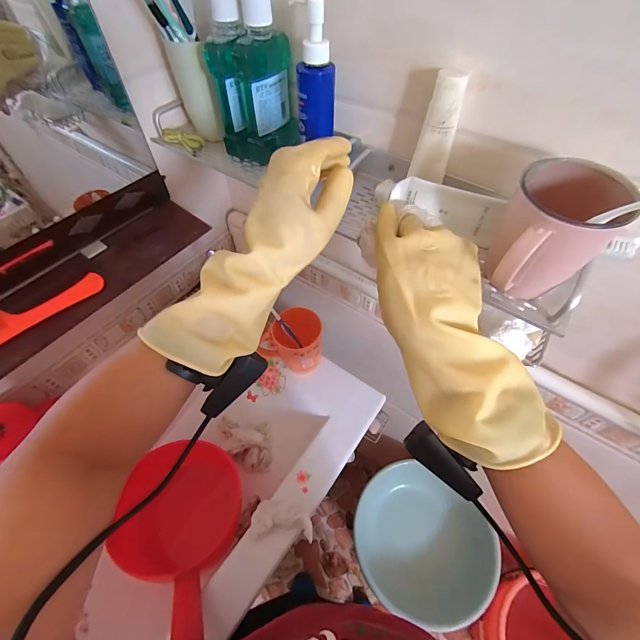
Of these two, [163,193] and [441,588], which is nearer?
[163,193]

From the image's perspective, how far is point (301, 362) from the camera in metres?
0.56

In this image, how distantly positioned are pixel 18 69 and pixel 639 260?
932mm

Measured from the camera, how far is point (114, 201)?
49.5cm

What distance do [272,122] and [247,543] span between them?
1.882ft

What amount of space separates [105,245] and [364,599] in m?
1.30

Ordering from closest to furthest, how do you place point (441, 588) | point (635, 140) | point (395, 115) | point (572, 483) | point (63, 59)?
point (572, 483), point (635, 140), point (395, 115), point (63, 59), point (441, 588)

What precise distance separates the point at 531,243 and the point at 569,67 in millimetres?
153

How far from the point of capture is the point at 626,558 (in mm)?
208

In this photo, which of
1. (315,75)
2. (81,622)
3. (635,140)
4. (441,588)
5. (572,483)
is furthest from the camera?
(441,588)

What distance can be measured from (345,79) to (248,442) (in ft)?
1.88

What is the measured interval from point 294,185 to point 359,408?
1.324 ft

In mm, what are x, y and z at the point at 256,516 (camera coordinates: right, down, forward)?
(-91, 280, 469)

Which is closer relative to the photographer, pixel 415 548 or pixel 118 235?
pixel 118 235

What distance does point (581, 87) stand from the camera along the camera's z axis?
10.55 inches

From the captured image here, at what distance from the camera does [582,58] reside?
0.26m

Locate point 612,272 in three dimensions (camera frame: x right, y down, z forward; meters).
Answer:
(0.326, -0.053, 0.365)

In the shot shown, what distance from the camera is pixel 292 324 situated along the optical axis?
0.55 meters

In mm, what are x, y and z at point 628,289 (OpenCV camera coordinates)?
(342, -34, 364)

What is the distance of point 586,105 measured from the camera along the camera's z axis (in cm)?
27.4

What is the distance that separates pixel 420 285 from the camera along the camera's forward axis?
0.28 meters

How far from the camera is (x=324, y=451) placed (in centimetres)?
53.7

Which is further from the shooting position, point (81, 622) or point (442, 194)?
point (81, 622)
